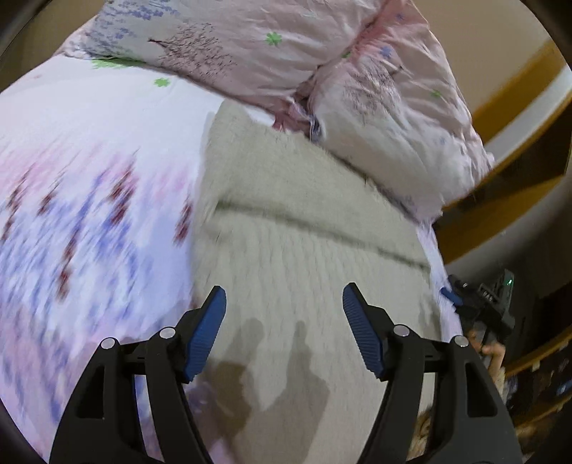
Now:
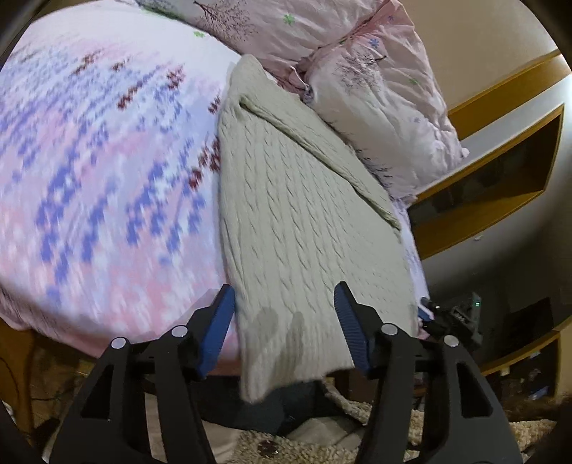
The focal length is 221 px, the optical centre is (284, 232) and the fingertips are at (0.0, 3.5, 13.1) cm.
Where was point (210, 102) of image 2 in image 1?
[175, 221]
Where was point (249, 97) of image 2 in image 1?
[231, 189]
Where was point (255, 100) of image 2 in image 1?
[241, 186]
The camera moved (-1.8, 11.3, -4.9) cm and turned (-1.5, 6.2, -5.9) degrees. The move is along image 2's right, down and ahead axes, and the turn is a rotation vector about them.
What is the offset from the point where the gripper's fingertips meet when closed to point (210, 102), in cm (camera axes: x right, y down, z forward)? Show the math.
In image 1: (175, 221)
Lens distortion: too large to triangulate
Estimated depth ≈ 19.1 cm
Right of the camera ≈ -7.8 cm
Down from the camera ≈ -13.5 cm
Offset = (right, down, depth) - fingertips = (-7.8, -13.5, 19.1) - (0.0, 3.5, 13.1) = (-7.8, -17.0, 6.0) cm
Between the fingers? no
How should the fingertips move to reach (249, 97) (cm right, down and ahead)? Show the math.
In image 1: (231, 189)
Lens distortion: too large to triangulate
Estimated depth ≈ 22.5 cm
Right of the camera ≈ -4.2 cm
Down from the camera ≈ -16.0 cm
Offset = (right, down, depth) - fingertips = (-4.2, -16.0, 22.5) - (0.0, 3.5, 13.1) = (-4.2, -19.5, 9.4) cm
Between the fingers? no
